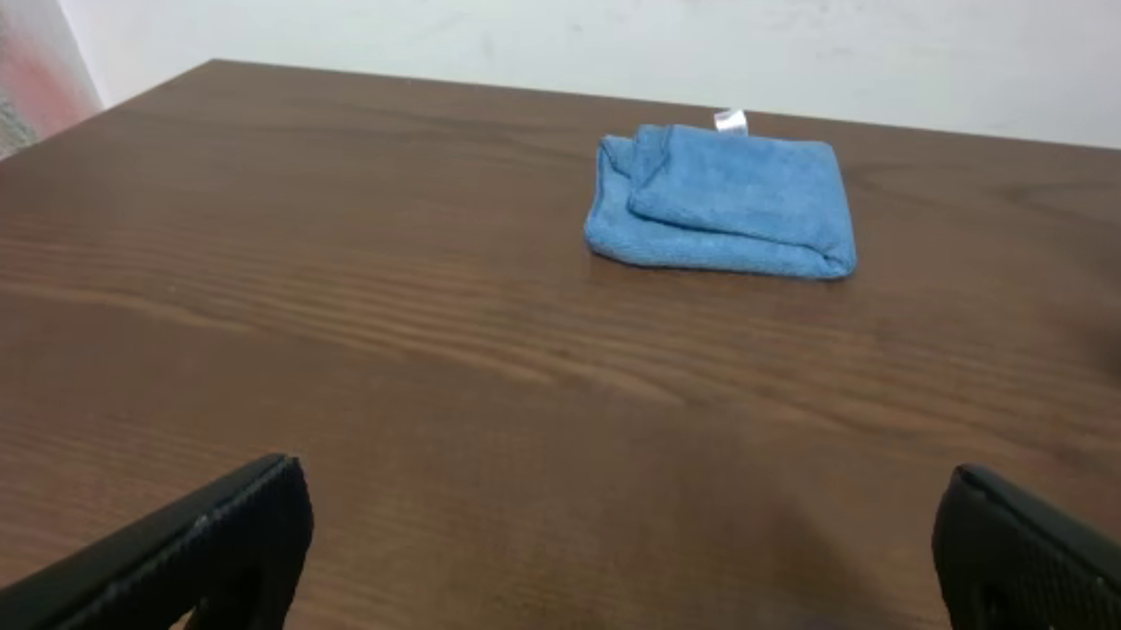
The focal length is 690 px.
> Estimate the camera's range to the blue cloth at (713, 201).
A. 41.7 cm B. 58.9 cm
A. 41.7 cm
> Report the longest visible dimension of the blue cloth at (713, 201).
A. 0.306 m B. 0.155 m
B. 0.155 m
